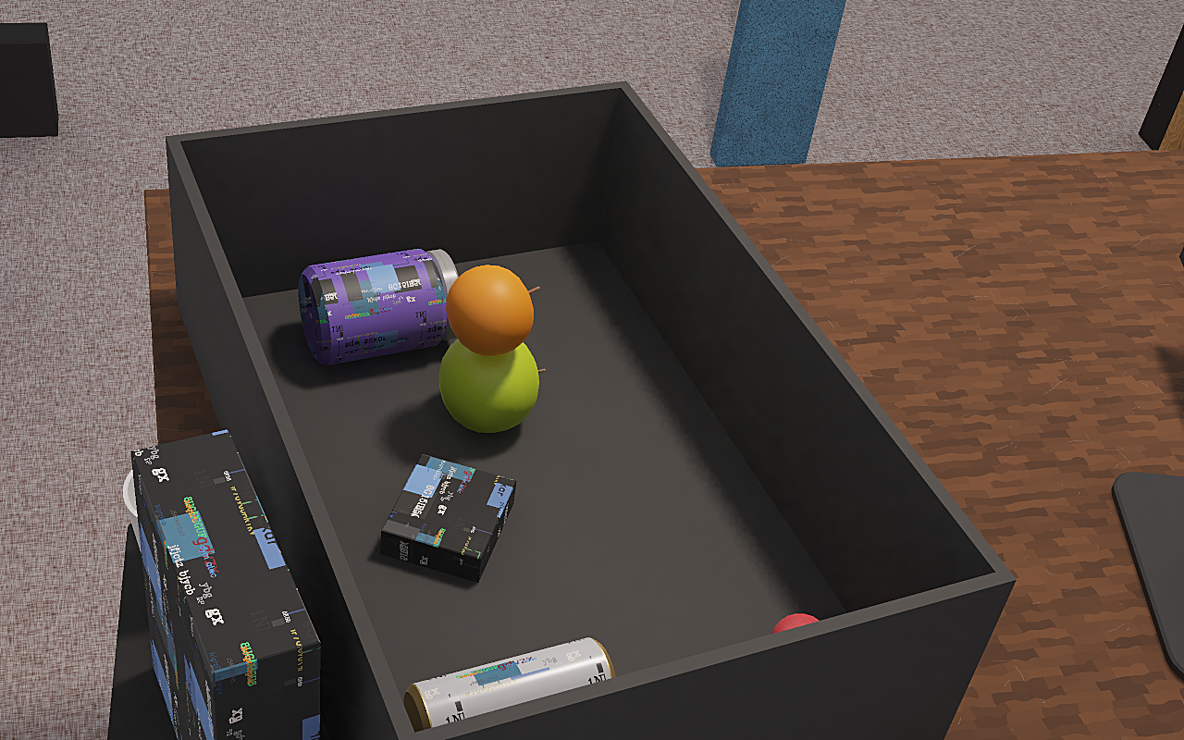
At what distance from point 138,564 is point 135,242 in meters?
1.85

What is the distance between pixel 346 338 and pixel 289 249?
12.9 cm

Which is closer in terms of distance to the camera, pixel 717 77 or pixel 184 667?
pixel 184 667

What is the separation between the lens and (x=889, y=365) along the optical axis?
1382 mm

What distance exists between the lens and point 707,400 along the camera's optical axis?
4.294 ft

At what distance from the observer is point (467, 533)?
113.2 cm

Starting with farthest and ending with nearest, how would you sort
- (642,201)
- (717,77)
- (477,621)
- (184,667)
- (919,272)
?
(717,77), (919,272), (642,201), (477,621), (184,667)

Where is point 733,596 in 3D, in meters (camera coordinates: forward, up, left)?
(1.153, -0.168, -0.105)

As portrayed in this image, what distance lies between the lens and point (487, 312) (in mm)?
1148

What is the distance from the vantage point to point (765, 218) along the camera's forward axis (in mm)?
1531

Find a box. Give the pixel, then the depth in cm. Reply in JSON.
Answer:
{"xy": [221, 599], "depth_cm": 83.7}

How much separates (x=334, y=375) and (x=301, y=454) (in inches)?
12.23

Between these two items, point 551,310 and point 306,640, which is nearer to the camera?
point 306,640

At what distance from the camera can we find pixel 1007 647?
1.15 m

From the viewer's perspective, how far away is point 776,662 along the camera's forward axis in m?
0.92

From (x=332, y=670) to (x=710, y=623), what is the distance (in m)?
0.30

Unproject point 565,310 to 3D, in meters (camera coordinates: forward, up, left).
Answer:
(1.381, 0.053, 0.023)

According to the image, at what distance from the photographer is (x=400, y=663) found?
107.0 centimetres
